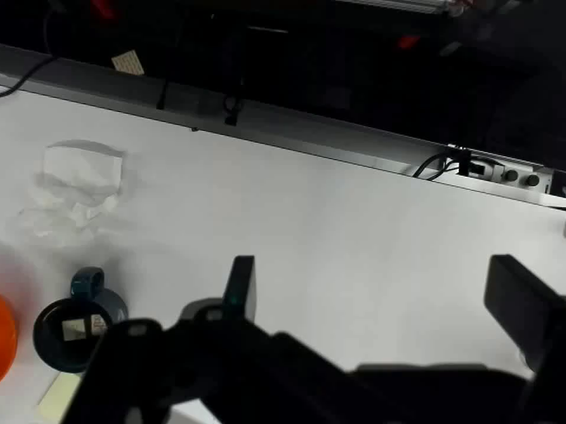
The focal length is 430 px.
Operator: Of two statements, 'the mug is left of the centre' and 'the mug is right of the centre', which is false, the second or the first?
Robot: the second
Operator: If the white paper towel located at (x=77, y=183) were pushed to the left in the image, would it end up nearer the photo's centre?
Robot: no
